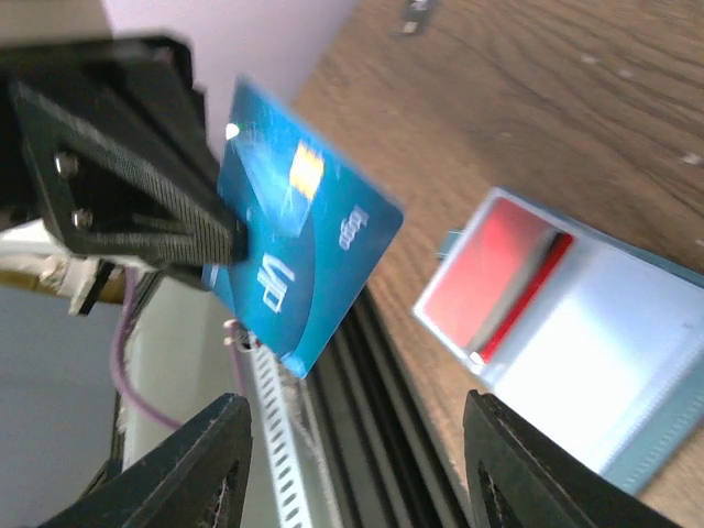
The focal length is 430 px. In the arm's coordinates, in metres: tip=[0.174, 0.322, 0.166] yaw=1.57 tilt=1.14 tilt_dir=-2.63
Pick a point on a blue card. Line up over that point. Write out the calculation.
Blue card: pixel (321, 224)
Spot straight below the gripper: (607, 451)
Gap right in the picture: about 0.000 m
Gap up in the picture: about 0.045 m
Picture right, in the arm's axes = (cos(yaw), sin(yaw)) = (cos(1.57), sin(1.57)) = (0.001, 1.000)
Picture up, in the arm's axes = (-sin(yaw), cos(yaw)) = (-1.000, 0.001)
Move = gap right * picture right + gap up * picture up = 0.000 * (0.001, 1.000) + 0.045 * (-1.000, 0.001) = (-0.045, 0.000) m
New position = tip + move = (0.174, 0.322) + (-0.045, 0.000) = (0.129, 0.322) m
Length of the move = sqrt((-0.045)^2 + 0.000^2) = 0.045 m
Lined up before moving (within 0.02 m)? 0.045 >= 0.02, so no
